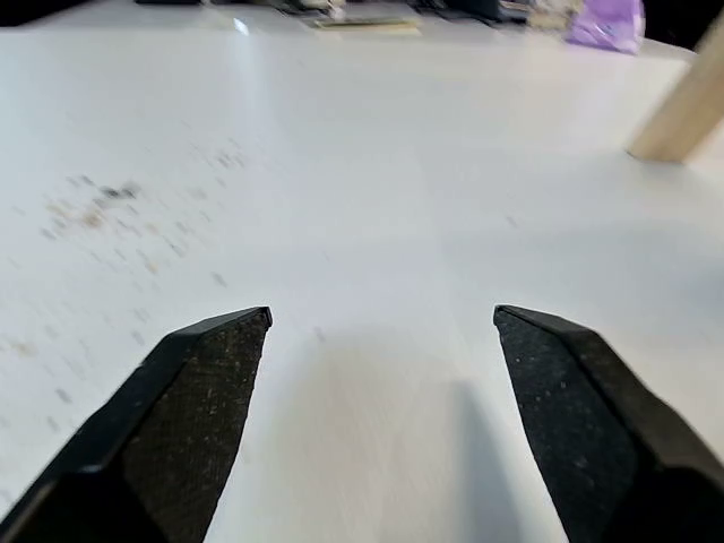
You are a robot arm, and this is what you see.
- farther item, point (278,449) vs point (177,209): point (177,209)
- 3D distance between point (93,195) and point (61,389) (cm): 12.0
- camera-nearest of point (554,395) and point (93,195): point (554,395)
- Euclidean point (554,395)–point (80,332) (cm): 14.4
